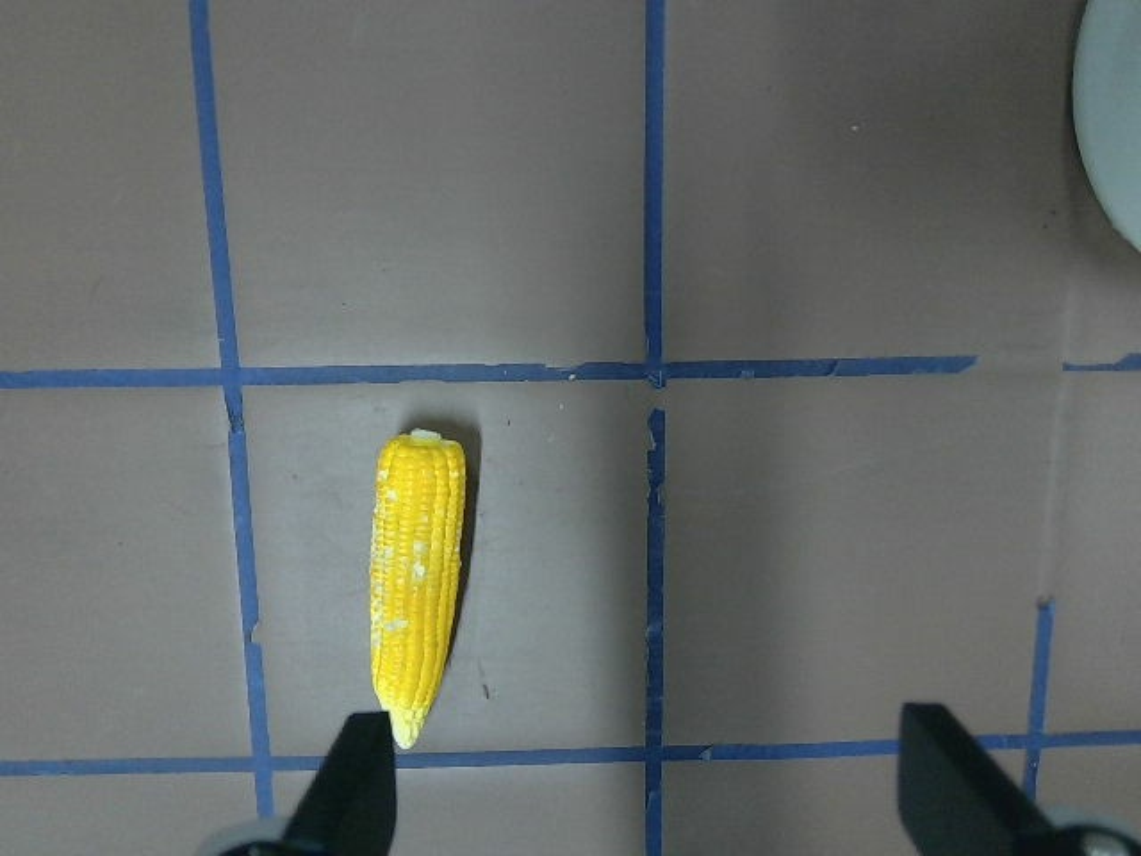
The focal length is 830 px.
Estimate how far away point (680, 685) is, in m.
0.506
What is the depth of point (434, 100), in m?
0.440
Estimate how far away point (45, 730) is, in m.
0.499
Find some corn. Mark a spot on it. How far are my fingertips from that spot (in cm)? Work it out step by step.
Where the fingertips would meet: at (639, 727), depth: about 16.0 cm
Corn: at (418, 518), depth: about 43.1 cm
Forward = object depth - fingertip depth = 43.1 - 16.0 = 27.1 cm
Right of the fingertips: about -9.4 cm
Down from the fingertips: about -1.2 cm
Total distance = sqrt(forward^2 + right^2 + down^2) = sqrt(27.1^2 + (-9.4)^2 + (-1.2)^2) = 28.7 cm
